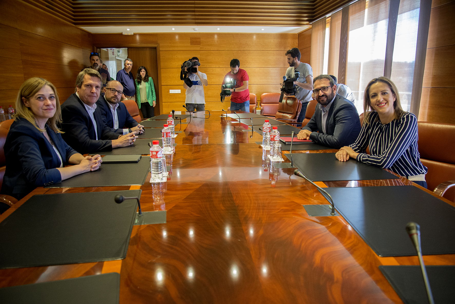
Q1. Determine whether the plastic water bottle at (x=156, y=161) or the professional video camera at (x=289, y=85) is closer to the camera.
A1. the plastic water bottle

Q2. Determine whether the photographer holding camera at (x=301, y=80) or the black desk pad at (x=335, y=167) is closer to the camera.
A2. the black desk pad

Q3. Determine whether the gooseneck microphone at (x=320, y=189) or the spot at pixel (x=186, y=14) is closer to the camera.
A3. the gooseneck microphone at (x=320, y=189)

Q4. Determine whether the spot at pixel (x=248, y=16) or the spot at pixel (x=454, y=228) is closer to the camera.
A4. the spot at pixel (x=454, y=228)

